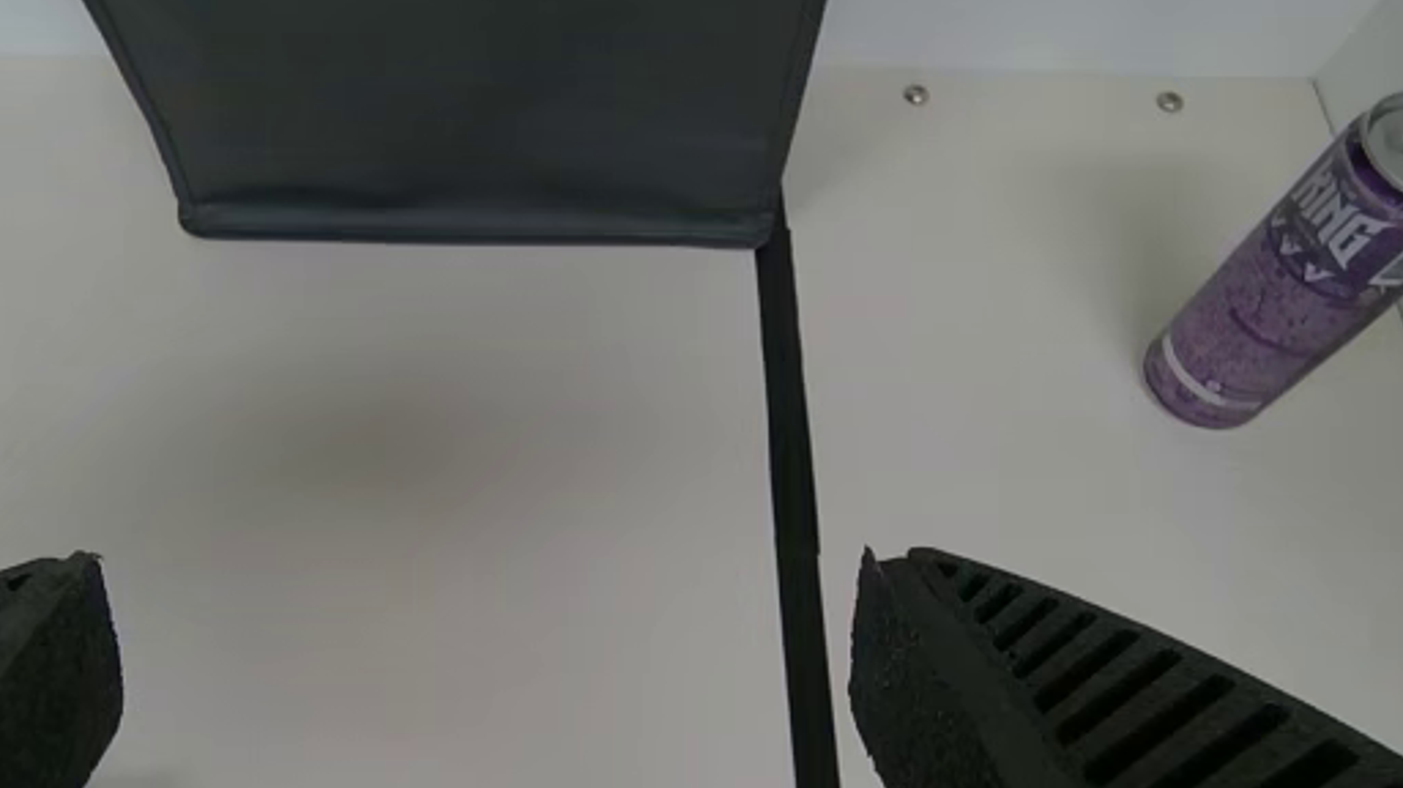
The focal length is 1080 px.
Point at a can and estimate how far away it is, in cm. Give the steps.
Pixel: (1346, 242)
Opposite edges: (1267, 217), (1371, 321)
Apparent size = √((1371 − 1267)² + (321 − 217)²) = 147 px
Physical size ≈ 5.7 cm
Depth = focal length × physical size / apparent size = 1080 × 5.7 / 147 = 41.9 cm
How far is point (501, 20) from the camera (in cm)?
43.0
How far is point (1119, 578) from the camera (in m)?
0.469
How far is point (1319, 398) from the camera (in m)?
0.510
